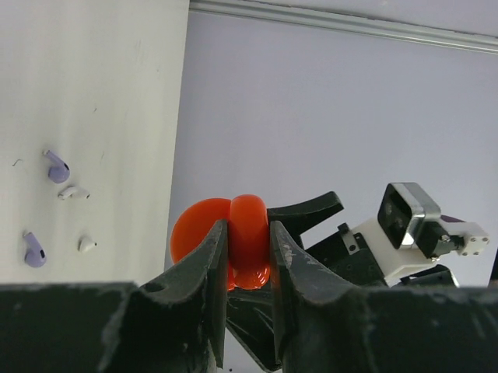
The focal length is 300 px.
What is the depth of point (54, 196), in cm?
27.6
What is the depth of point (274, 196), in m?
0.814
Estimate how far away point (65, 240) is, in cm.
30.4
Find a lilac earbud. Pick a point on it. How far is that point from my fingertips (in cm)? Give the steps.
Where the fingertips would meet: pixel (249, 225), depth ≈ 14.9 cm
Lilac earbud: pixel (59, 172), depth ≈ 26.7 cm
Ahead = object depth − fingertip depth = 26.7 − 14.9 = 11.8 cm
Right of the fingertips ≈ -17.0 cm
Down from the fingertips ≈ -3.1 cm
Total distance = √(ahead² + right² + down²) = √(11.8² + (-17.0)² + (-3.1)²) = 20.9 cm
